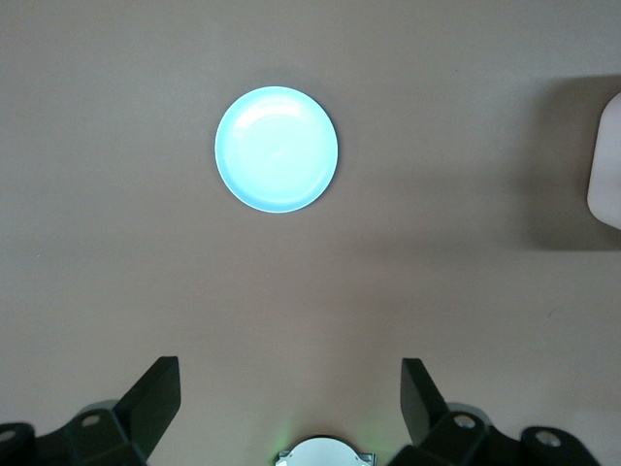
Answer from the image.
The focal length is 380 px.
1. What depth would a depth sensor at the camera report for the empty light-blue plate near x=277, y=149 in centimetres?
approximately 57.2 centimetres
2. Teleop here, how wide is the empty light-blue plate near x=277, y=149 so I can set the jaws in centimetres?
approximately 18.5 centimetres
